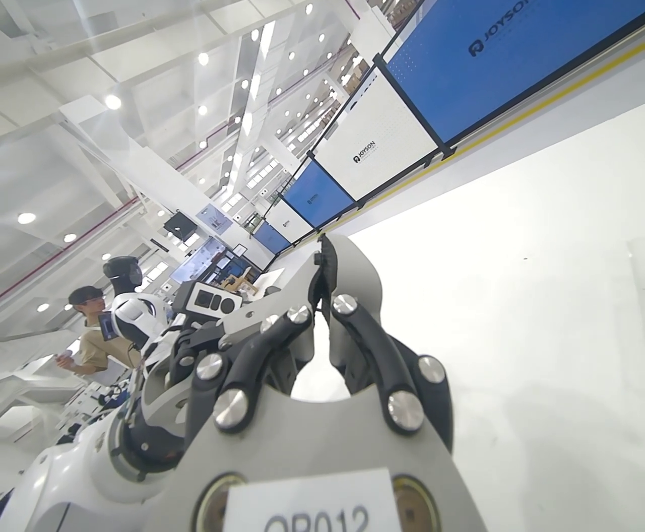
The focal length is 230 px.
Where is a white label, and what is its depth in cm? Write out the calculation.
Location: (357, 501)
Endpoints: (227, 500), (394, 500)
Size in pixels = 394 - 227 = 167 px
Physical size ≈ 3.4 cm
Distance = focal length · physical size / size in pixels = 230 · 3.4 / 167 = 4.7 cm
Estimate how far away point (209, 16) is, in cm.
333.5
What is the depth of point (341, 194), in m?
3.196
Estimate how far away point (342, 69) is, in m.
5.938
